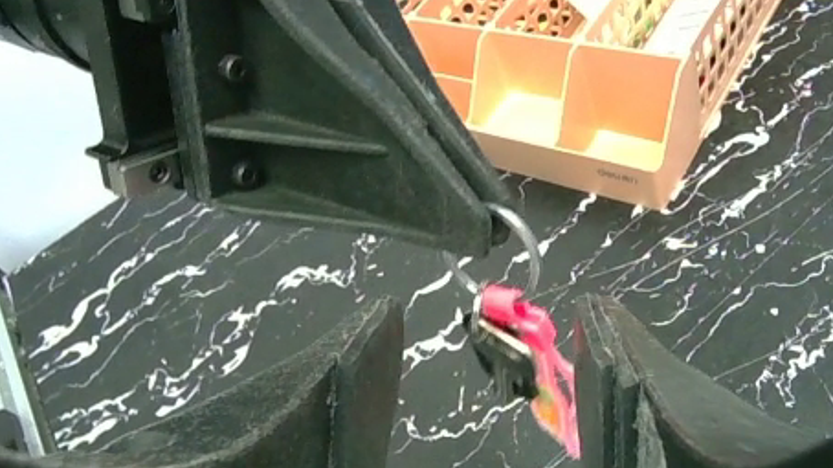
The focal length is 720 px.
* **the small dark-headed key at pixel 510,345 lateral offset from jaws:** 4 millimetres to the right
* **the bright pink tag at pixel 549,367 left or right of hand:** right
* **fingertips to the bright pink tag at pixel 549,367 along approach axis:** 15 millimetres
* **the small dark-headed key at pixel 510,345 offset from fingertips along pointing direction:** 20 millimetres
